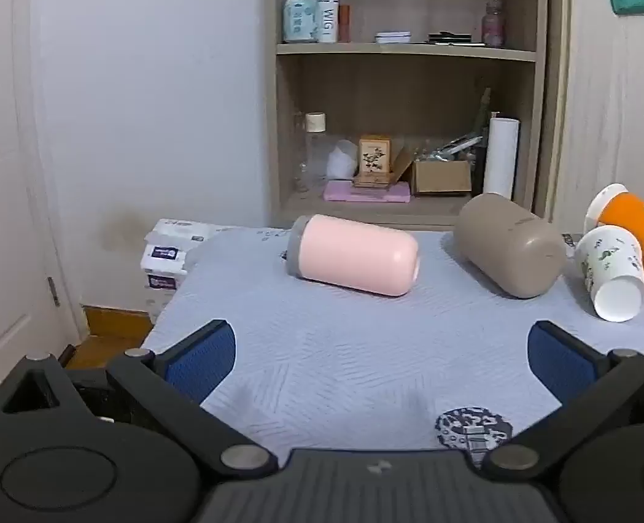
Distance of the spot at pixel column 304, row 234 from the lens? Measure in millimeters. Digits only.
418
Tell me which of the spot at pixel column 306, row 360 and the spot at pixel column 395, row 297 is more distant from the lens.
spot at pixel column 395, row 297
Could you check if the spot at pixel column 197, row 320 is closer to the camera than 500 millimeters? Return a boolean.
true
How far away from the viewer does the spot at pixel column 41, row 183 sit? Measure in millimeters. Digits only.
1243
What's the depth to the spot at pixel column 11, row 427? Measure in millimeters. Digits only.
62
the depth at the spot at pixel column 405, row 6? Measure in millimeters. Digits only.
902
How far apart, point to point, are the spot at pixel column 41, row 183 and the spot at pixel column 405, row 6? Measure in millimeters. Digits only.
1184
